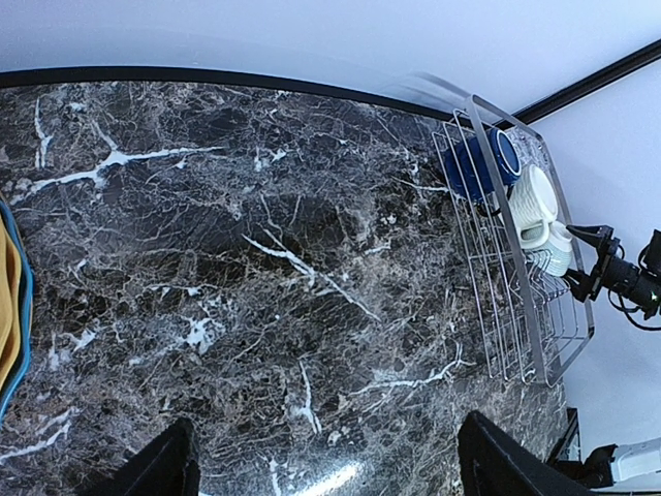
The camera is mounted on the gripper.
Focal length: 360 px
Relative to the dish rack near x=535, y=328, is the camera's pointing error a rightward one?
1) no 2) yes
1

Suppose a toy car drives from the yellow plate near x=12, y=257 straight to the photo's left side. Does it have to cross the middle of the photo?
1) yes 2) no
2

